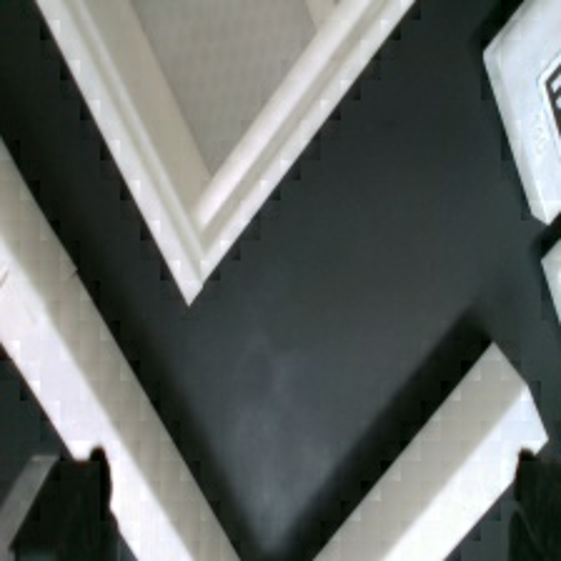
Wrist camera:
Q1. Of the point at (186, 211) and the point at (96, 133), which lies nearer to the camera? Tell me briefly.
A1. The point at (186, 211), it seems.

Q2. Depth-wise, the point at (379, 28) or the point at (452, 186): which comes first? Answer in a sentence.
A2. The point at (379, 28) is nearer.

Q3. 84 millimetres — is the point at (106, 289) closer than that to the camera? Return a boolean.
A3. false

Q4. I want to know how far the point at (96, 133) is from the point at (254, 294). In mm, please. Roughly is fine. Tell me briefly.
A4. About 85 millimetres, straight-line.

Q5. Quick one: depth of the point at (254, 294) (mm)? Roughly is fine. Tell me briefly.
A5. Looks like 200 millimetres.

